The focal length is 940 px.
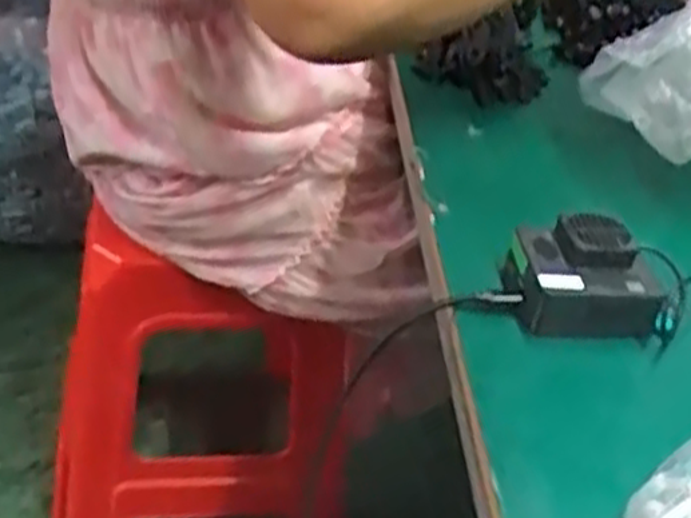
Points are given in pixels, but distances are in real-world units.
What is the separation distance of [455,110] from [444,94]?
1.7cm

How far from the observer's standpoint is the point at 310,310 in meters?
0.956

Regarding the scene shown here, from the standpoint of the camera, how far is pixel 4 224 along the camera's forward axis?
173.3cm

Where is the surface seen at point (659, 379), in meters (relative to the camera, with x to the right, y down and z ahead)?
(0.181, 0.070, 0.549)

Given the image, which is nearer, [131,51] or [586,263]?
[586,263]

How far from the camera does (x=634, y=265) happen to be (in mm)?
559

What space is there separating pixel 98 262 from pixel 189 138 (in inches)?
9.11

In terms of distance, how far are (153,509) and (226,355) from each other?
1.013 ft

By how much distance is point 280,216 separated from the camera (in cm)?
88.2

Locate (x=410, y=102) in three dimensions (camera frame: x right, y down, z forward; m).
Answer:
(0.057, -0.137, 0.819)

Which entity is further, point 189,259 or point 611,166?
point 189,259

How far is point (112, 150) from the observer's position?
0.864m

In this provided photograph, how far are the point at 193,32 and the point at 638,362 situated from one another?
0.431 m

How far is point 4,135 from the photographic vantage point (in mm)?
1489

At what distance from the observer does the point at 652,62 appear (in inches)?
25.60

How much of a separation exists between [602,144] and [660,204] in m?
0.120

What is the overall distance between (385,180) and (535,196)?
0.141 metres

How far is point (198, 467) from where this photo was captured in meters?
1.135

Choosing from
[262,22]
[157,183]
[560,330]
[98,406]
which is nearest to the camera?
[560,330]

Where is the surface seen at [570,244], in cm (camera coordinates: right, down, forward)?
(13.2, -0.8, 55.9)

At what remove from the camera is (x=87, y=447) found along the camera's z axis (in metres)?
1.158

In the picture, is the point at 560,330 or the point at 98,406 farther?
the point at 98,406

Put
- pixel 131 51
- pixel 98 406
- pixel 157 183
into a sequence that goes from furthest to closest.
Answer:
pixel 98 406, pixel 157 183, pixel 131 51
